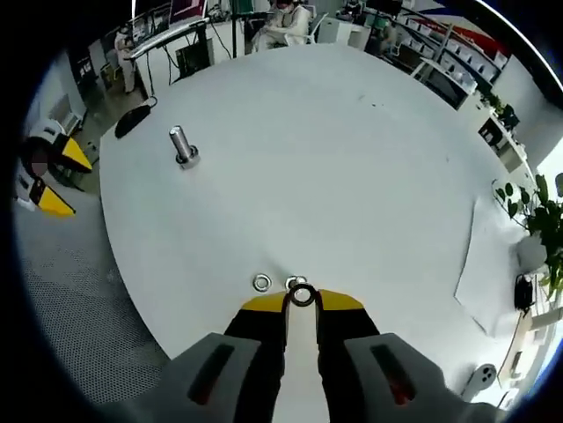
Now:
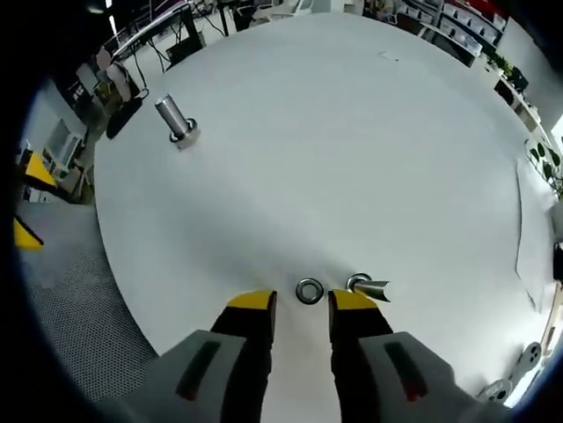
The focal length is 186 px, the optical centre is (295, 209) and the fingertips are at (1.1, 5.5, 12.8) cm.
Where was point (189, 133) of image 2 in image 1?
[192, 158]
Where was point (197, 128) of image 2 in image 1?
[198, 155]
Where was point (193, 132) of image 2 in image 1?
[195, 158]
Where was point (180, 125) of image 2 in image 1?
[186, 151]
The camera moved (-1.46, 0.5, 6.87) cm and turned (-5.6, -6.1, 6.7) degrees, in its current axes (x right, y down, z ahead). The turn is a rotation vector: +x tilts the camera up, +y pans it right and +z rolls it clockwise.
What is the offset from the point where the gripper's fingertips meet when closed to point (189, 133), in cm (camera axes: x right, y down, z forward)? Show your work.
In image 1: (192, 158)
Lens distortion: too large to triangulate
Depth: about 16.7 cm
Right of the camera: about -11.5 cm
Down from the camera: about -8.3 cm
Offset = (right, down, depth) - fingertips = (-11.5, -8.3, 16.7) - (1.1, 5.5, 12.8) = (-12.6, -13.8, 3.9) cm
Would closing now pinch that exact spot? no
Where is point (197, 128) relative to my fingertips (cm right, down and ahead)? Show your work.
In image 1: (198, 155)
Lens distortion: too large to triangulate
Depth: about 17.6 cm
Right of the camera: about -11.1 cm
Down from the camera: about -9.3 cm
Offset = (right, down, depth) - fingertips = (-11.1, -9.3, 17.6) - (1.1, 5.5, 12.8) = (-12.2, -14.8, 4.8) cm
Would closing now pinch that exact spot? no
